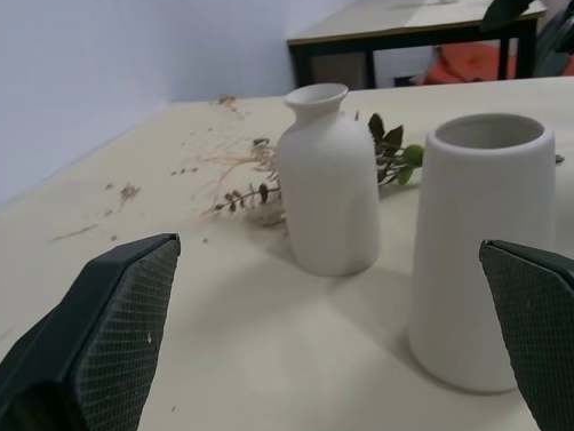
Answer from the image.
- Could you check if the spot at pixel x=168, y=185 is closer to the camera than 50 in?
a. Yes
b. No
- a. Yes
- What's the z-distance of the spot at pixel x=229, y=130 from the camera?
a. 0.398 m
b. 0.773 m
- b. 0.773 m
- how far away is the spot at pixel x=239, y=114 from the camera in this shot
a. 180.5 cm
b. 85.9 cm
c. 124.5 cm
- b. 85.9 cm
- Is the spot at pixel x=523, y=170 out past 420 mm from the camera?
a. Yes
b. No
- b. No
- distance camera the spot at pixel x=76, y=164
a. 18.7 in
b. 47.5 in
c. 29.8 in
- c. 29.8 in
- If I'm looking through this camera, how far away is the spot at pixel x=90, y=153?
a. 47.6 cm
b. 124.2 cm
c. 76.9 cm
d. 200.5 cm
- c. 76.9 cm
